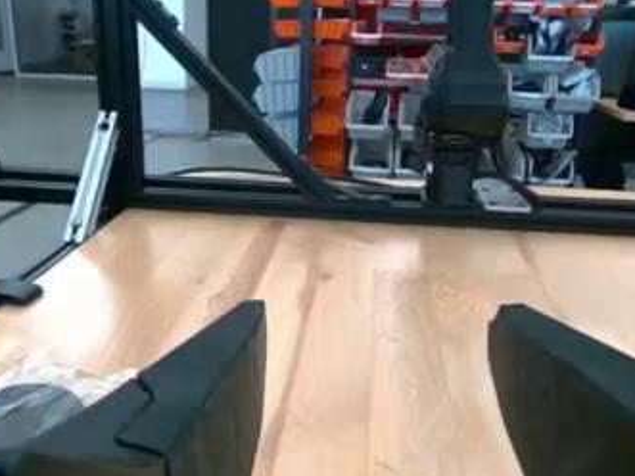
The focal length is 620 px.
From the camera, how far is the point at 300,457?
12.8in
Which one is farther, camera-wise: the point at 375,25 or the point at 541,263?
the point at 375,25
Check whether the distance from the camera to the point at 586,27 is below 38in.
no
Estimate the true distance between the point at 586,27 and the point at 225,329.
84.3in
